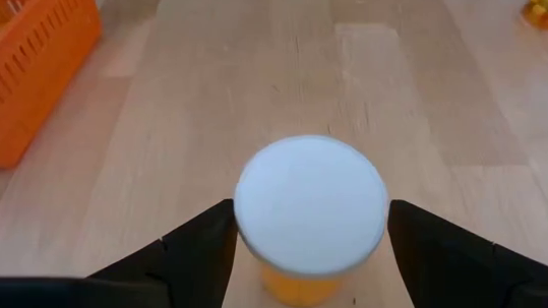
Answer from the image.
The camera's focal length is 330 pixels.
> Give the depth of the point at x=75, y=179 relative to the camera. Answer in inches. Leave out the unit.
6.9
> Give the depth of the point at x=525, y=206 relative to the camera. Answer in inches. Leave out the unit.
6.5
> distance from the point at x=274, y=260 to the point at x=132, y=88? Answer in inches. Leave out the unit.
6.7
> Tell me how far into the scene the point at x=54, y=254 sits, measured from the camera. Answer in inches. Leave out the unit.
6.0
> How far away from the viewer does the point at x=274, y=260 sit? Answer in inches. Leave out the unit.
3.6
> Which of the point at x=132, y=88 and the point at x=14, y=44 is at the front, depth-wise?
point at x=14, y=44
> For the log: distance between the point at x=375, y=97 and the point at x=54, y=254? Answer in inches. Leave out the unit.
7.7
